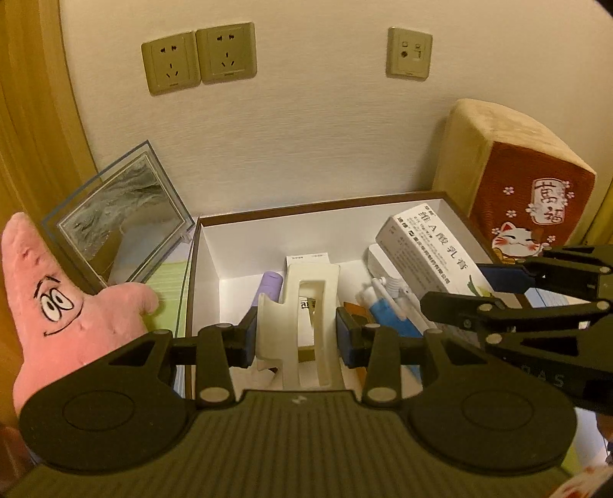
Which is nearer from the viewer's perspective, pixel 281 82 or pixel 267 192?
pixel 281 82

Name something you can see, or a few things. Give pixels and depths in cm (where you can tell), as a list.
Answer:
- small white carton (307,261)
- red cushion (536,207): 30.8 cm

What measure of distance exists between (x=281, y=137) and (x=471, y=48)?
0.41m

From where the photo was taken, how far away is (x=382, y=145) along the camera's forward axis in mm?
492

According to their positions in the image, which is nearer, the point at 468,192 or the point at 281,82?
the point at 468,192

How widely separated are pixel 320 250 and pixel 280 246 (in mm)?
59

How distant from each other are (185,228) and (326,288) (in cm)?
38.5

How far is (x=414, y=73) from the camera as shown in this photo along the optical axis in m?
0.40

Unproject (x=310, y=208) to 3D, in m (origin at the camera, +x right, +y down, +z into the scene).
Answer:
(0.015, -0.042, 0.348)

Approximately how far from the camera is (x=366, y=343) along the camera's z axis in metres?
0.10

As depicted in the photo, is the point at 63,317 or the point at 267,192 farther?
the point at 267,192

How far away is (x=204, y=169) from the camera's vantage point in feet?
1.51

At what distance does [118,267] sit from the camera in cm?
35.4

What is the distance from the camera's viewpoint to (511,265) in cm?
14.0

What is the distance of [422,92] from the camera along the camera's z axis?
16.70 inches

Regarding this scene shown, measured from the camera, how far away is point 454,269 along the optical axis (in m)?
0.16

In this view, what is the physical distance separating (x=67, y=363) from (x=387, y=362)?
25.7 centimetres

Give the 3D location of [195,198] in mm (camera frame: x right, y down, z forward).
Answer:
(-189, -82, 496)
